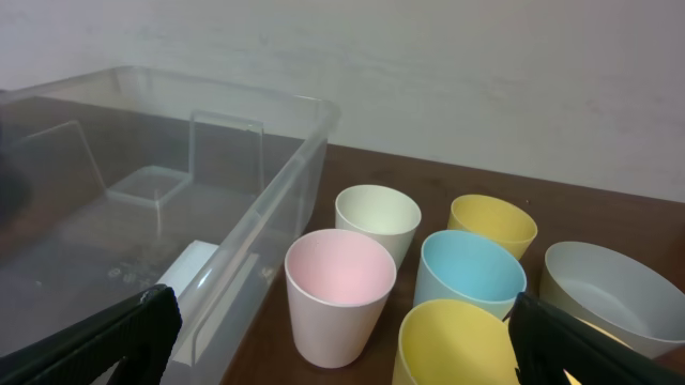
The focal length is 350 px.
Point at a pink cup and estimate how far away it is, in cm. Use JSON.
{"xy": [340, 272], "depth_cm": 28.3}
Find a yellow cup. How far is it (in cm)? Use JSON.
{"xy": [484, 215], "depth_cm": 35.1}
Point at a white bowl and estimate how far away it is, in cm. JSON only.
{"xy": [597, 283], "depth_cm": 36.6}
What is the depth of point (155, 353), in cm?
8.6
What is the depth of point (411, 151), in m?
0.618
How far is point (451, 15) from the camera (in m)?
0.506
